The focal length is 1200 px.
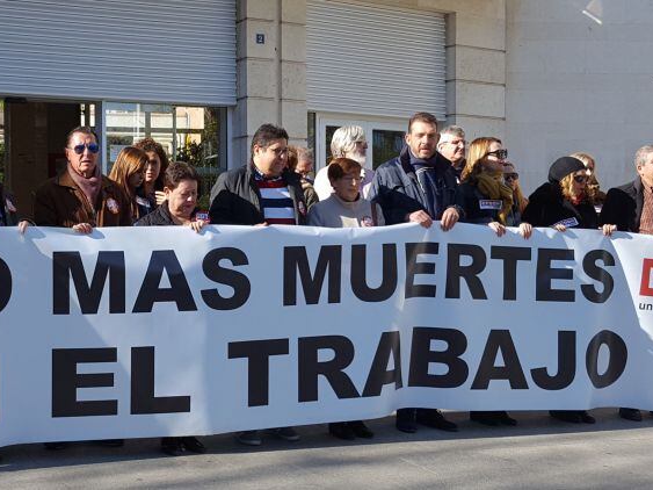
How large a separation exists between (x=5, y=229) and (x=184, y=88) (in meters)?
8.11

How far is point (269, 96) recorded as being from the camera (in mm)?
14284

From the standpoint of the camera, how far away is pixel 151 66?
44.8 feet

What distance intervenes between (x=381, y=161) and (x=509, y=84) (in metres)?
2.33

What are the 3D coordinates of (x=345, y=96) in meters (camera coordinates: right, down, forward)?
(0.23, -1.87, 15.18)

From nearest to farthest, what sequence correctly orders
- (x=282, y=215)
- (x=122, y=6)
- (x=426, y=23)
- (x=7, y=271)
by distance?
(x=7, y=271), (x=282, y=215), (x=122, y=6), (x=426, y=23)

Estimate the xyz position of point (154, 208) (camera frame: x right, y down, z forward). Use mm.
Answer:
(-1134, -242, 7867)

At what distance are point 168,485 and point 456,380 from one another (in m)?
2.17

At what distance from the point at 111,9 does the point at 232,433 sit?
7.61m

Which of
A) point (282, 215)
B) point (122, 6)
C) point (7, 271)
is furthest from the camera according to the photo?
point (122, 6)

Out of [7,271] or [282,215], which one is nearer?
[7,271]

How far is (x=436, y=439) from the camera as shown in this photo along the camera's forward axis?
6.99 metres

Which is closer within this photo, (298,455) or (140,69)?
(298,455)

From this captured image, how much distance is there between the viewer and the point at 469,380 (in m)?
7.20

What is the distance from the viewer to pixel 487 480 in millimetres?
5942

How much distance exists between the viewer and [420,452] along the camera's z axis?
658 centimetres

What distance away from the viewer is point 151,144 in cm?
812

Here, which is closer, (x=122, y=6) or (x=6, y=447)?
(x=6, y=447)

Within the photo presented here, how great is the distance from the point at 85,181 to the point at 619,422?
3673 mm

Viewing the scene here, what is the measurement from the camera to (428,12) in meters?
15.9

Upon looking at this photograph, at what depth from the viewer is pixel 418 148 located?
7.50m

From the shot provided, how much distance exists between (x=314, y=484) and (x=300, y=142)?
9014 mm

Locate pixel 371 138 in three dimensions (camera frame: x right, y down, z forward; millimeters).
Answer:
(583, -1376, 15606)
